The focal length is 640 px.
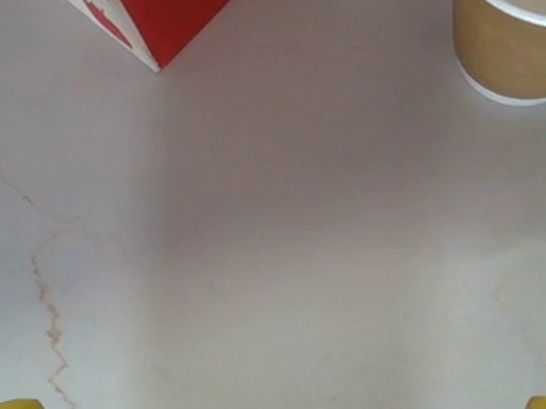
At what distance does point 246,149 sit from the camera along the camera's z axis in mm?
314

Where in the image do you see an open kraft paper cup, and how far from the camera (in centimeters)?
(540, 42), 22.8 centimeters

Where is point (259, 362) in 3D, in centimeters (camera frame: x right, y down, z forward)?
(-0.6, 7.0, 28.4)

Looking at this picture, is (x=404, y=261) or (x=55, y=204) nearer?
(x=404, y=261)

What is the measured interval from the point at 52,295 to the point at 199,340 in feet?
0.253

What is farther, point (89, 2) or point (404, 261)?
point (89, 2)

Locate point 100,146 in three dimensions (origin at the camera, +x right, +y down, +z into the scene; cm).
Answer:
(-8.8, -3.0, 32.6)

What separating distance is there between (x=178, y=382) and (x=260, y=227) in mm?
80

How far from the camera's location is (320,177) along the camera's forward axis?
0.304 metres

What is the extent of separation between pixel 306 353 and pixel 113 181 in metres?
0.128

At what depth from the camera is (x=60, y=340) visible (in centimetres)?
30.0

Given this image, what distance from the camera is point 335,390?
27.6cm

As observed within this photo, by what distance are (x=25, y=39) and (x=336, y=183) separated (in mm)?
195

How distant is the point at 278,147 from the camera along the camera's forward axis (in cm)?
31.2

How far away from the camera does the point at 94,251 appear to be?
1.019ft

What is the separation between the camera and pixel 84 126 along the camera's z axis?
331mm

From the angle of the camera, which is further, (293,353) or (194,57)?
(194,57)

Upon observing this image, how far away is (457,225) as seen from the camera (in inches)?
11.34
